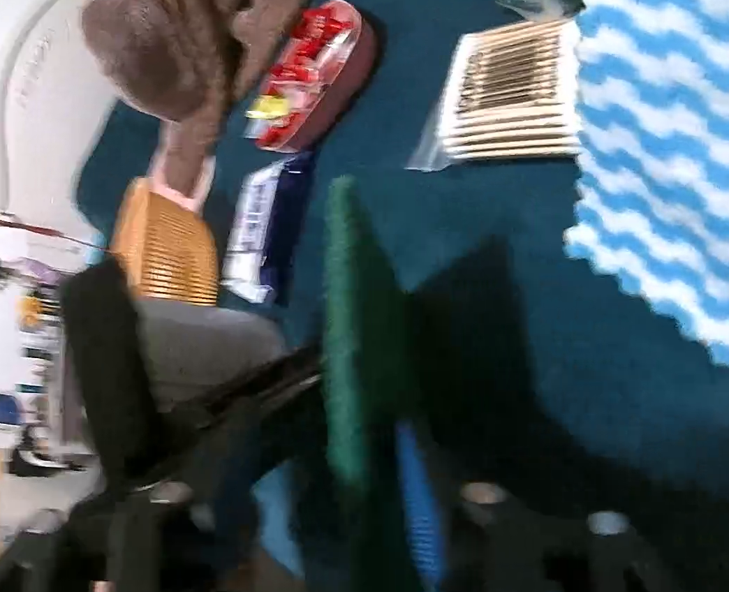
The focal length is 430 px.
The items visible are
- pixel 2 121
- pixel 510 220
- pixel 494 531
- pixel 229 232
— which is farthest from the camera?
pixel 2 121

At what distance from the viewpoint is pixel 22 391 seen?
3.717ft

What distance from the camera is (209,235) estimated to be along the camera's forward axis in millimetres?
484

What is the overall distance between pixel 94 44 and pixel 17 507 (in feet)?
4.684

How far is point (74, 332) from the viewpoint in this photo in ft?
0.403

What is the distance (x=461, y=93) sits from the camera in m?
0.171

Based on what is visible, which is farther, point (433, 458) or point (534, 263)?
point (534, 263)

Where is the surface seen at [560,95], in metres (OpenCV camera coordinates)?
(0.072, -0.072, 0.131)

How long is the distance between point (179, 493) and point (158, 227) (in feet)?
1.286

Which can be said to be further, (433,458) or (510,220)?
(510,220)

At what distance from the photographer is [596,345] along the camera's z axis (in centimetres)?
13.1

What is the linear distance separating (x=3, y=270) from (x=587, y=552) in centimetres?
158.3

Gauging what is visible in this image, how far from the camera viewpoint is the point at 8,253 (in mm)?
1048

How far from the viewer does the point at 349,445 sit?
0.106m

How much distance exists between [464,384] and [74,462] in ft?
4.949

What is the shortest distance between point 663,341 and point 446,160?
4.69 inches

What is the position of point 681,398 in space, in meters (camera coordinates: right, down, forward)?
(0.098, 0.030, 0.102)

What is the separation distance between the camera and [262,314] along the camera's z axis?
0.346 meters

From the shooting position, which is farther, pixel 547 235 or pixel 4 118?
pixel 4 118

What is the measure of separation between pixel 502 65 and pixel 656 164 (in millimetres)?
86

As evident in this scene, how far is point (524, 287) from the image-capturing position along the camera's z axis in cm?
16.0

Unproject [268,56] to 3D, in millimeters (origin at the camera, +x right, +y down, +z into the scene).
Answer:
(-115, -307, 476)

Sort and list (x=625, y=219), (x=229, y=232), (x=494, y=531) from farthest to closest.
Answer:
1. (x=229, y=232)
2. (x=625, y=219)
3. (x=494, y=531)
